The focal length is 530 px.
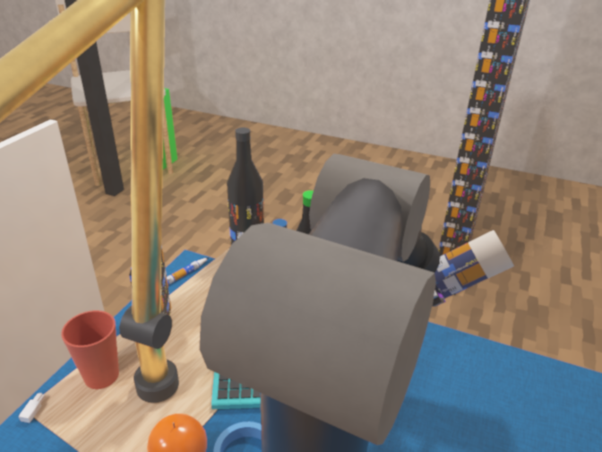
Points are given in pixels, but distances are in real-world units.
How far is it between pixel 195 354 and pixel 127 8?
592mm

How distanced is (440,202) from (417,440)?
1976mm

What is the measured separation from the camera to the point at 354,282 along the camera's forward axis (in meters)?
0.295

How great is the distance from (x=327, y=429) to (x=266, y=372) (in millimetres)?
65

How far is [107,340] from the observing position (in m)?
0.823

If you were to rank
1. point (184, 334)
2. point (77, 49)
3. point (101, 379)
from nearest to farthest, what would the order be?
point (77, 49) → point (101, 379) → point (184, 334)

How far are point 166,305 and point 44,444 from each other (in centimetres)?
30.0

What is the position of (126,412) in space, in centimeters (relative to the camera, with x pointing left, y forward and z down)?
(27.9, 83.6, 29.9)

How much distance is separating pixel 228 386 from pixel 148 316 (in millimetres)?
193

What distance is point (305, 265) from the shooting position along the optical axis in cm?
30.6

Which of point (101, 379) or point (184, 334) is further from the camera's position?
point (184, 334)

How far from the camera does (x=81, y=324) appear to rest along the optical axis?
2.842ft

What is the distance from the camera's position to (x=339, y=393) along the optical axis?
0.928ft

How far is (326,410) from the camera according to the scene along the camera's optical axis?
295 millimetres

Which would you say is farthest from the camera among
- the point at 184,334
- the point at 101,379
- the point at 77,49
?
the point at 184,334

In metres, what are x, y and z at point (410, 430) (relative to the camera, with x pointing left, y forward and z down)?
(-0.171, 0.826, 0.320)

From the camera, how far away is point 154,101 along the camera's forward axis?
0.671m

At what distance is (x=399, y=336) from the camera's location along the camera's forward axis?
0.895 feet

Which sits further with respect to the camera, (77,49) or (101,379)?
(101,379)

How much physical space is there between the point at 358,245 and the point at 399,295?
97mm

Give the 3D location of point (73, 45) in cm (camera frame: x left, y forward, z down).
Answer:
(23.2, 53.2, -18.4)

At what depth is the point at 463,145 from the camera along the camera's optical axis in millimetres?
1752

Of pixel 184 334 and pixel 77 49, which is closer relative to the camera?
pixel 77 49
